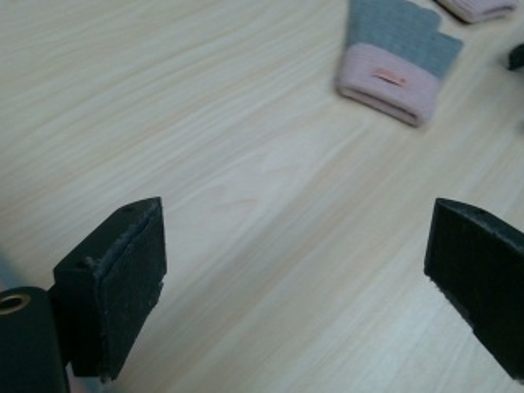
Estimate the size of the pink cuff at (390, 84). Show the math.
Actual size ≈ 8.2 cm
Endpoints: (342, 63), (434, 103)
Size in pixels = √((434 − 342)² + (103 − 63)²) = 100 px
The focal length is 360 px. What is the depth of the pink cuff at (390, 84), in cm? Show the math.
Depth = focal length × actual size / size in pixels = 360 × 8.2 / 100 = 29.5 cm
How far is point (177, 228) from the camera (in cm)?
21.7
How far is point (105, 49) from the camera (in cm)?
27.0
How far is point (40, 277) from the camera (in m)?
0.19
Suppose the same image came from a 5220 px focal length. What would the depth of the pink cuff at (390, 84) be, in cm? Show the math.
Depth = focal length × actual size / size in pixels = 5220 × 8.2 / 100 = 428.0 cm
